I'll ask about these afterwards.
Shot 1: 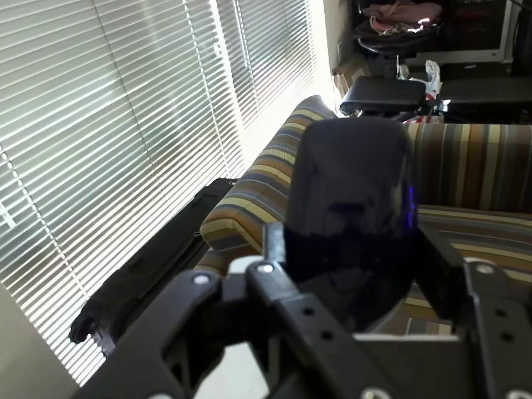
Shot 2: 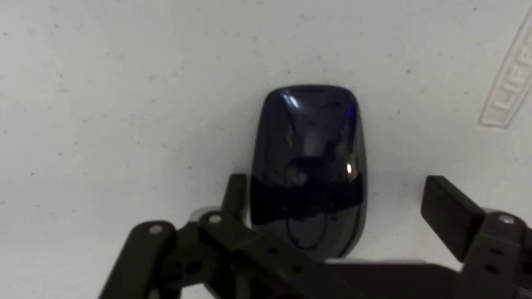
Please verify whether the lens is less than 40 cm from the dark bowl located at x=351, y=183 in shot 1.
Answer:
yes
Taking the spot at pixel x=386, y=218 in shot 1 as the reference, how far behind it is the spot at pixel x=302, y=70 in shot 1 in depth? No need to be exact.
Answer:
Around 202 cm deeper.
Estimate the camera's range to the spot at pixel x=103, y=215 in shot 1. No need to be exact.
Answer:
Depth: 111 cm.
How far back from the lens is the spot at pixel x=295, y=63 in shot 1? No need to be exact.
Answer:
I'd say 208 cm.
